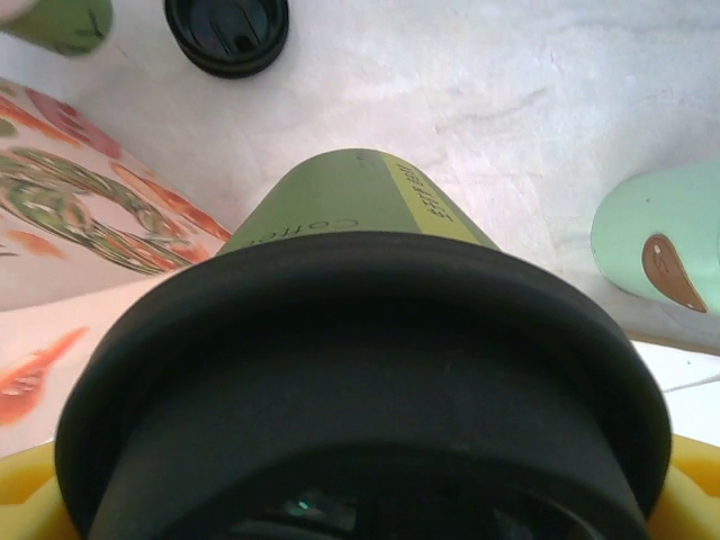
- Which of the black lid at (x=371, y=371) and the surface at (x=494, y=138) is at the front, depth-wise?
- The black lid at (x=371, y=371)
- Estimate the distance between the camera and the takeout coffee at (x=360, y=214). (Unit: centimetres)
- 8.0 centimeters
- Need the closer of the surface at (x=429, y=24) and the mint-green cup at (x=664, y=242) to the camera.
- The mint-green cup at (x=664, y=242)
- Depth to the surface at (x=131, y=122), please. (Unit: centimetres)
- 37.0 centimeters
